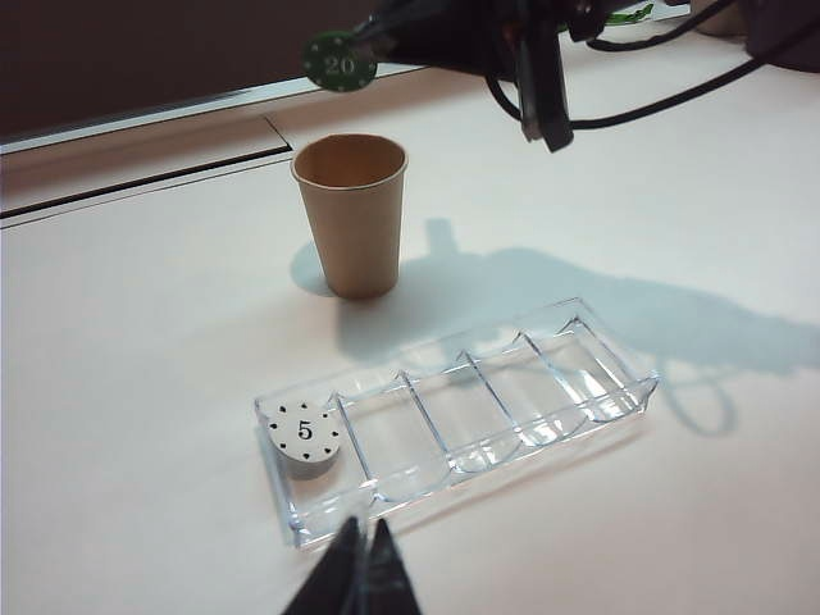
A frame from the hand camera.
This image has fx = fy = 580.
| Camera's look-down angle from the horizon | 41° |
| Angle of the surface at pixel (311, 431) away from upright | 76° |
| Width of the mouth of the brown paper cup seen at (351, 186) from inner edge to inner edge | 7.0 centimetres |
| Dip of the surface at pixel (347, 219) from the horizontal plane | 82° |
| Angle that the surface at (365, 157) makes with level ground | 81° |
